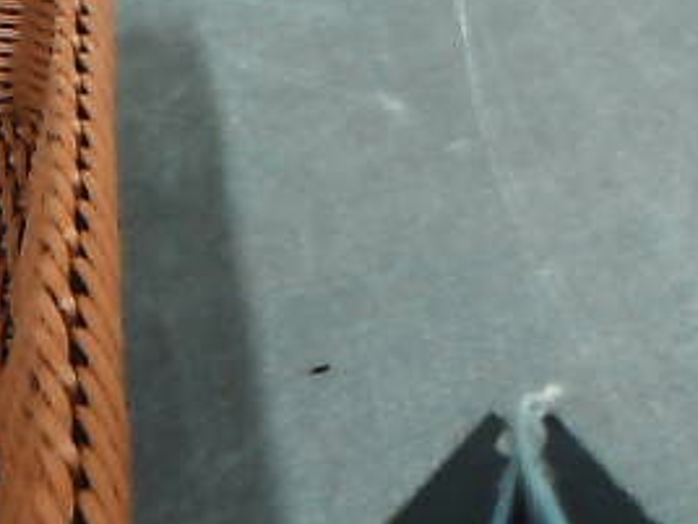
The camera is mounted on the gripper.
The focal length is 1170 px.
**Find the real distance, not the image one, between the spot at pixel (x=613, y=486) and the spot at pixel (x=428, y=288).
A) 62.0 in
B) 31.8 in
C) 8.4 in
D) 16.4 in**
C) 8.4 in

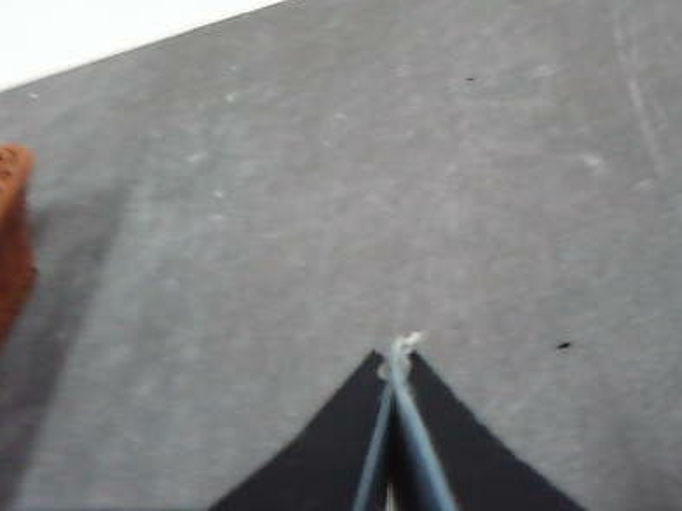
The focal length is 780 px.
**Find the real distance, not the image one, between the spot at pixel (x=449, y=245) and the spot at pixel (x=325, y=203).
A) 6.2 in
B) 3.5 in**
B) 3.5 in

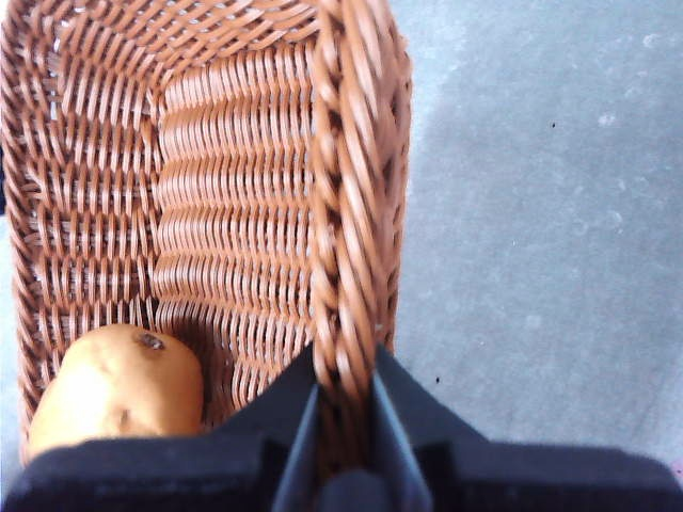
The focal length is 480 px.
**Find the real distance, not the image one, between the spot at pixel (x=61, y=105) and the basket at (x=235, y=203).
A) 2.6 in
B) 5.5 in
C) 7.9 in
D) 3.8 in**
D) 3.8 in

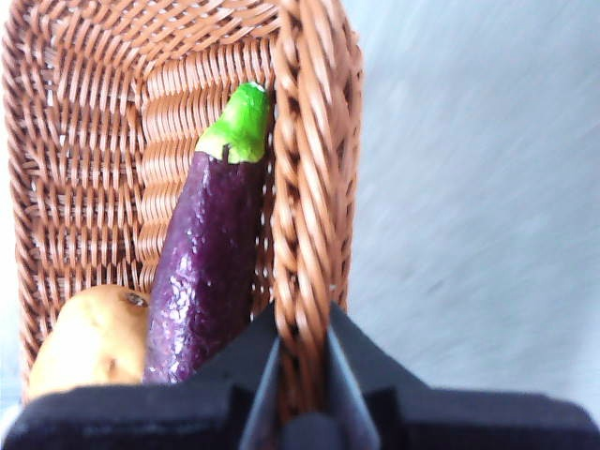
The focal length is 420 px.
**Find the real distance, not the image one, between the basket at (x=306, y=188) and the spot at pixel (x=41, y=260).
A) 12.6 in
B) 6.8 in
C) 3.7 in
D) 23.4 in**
B) 6.8 in

